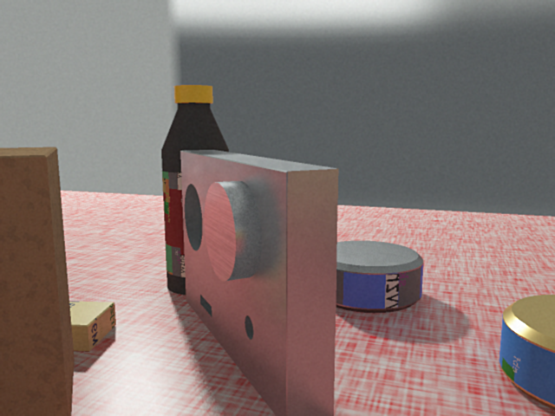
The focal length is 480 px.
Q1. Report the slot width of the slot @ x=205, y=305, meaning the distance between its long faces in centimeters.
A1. 0.7 cm

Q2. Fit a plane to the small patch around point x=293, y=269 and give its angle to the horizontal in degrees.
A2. 90 deg

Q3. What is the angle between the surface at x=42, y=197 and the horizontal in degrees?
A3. 90 deg

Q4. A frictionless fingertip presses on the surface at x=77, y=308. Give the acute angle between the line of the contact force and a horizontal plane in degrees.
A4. 90 deg

